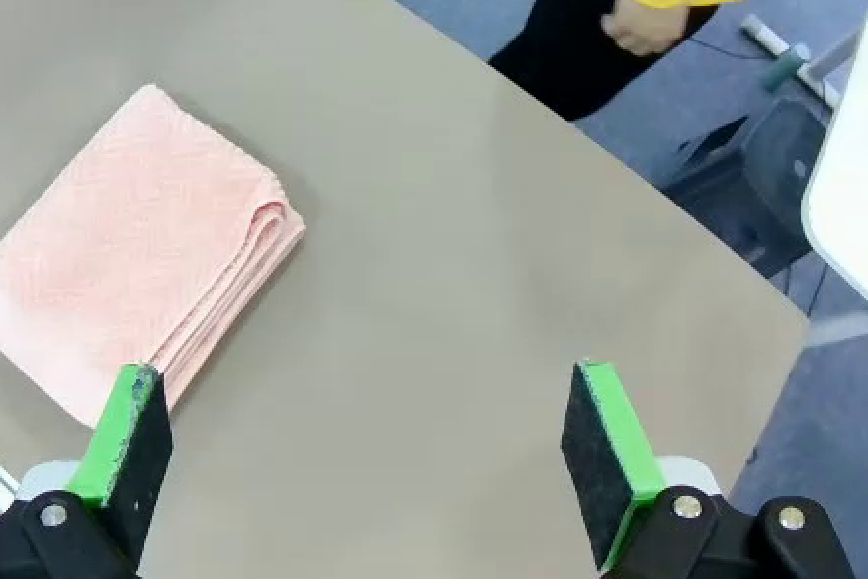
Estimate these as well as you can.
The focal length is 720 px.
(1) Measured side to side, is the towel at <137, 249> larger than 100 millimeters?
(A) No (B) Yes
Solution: B
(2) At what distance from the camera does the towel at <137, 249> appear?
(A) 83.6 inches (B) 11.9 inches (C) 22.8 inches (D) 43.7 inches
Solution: C
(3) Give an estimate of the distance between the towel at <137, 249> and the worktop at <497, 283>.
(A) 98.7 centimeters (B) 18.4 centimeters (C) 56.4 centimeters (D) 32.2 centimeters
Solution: D
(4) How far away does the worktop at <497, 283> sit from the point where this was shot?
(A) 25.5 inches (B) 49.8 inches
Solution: A
